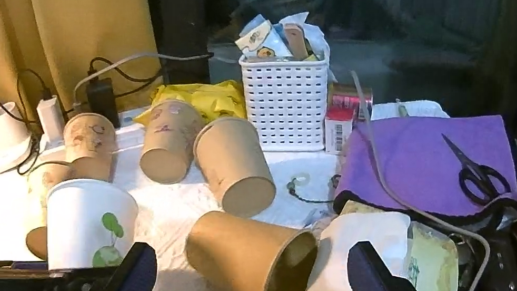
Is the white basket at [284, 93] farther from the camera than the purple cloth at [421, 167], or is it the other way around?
Looks like the white basket.
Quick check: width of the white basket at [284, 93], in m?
It's about 0.096 m across.
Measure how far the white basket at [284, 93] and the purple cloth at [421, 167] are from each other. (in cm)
It's about 17.5 cm.
